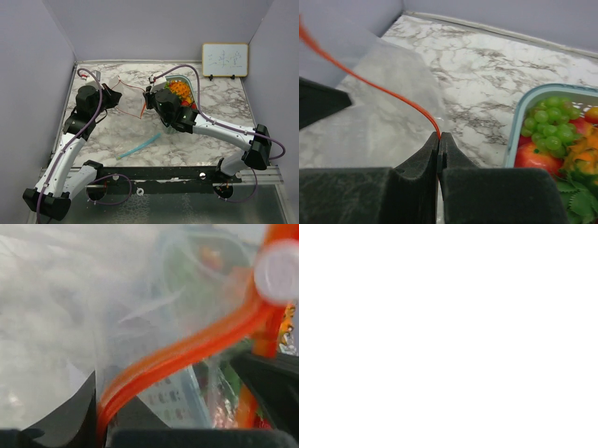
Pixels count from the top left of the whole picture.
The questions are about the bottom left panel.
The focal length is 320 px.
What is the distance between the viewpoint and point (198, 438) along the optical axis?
0.110 feet

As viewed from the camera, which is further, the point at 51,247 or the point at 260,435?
the point at 51,247

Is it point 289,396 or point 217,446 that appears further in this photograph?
point 289,396

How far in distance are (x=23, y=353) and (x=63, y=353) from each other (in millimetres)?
56

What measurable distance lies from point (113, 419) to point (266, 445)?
0.06 meters

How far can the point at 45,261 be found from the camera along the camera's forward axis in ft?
1.51

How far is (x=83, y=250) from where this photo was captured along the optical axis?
0.49 metres

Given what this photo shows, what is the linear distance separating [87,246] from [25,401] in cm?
25.6

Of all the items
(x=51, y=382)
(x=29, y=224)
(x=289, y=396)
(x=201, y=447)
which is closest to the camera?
(x=201, y=447)

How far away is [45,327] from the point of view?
434mm

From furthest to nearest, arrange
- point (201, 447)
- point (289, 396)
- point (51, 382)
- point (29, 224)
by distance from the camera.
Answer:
point (29, 224) > point (51, 382) > point (289, 396) > point (201, 447)

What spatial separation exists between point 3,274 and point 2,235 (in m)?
0.06

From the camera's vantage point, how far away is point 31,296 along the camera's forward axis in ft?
1.43

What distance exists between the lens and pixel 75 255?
48.6cm

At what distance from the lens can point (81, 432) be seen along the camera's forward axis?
0.07 metres

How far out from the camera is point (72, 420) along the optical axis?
0.273 feet

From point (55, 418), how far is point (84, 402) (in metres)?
0.01

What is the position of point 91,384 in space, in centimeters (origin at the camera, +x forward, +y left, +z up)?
(11.7, 2.2, -1.8)

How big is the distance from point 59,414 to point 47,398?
1.131ft

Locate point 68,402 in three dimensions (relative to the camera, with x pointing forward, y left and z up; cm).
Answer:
(9.6, 2.5, -2.0)

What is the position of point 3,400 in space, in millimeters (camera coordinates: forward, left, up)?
(375, 178, -78)

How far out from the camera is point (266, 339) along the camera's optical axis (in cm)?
20.7
